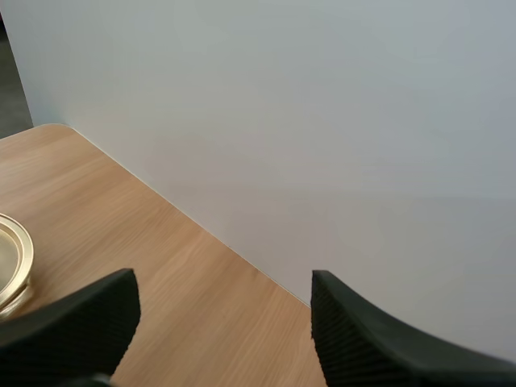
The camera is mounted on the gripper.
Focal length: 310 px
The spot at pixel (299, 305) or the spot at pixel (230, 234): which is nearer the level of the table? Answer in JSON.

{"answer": "spot at pixel (299, 305)"}

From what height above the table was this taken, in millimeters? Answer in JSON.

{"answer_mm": 519}

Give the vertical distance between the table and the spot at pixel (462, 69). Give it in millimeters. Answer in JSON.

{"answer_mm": 459}

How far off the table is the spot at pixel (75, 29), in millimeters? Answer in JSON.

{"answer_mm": 244}

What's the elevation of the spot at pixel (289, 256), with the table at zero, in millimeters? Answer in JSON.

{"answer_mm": 87}

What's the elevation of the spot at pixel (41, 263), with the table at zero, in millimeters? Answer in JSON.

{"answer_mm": 0}

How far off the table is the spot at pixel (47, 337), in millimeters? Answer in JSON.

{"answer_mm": 435}

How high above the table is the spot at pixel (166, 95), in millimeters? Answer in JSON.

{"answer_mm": 235}

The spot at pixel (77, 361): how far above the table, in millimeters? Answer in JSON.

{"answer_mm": 420}

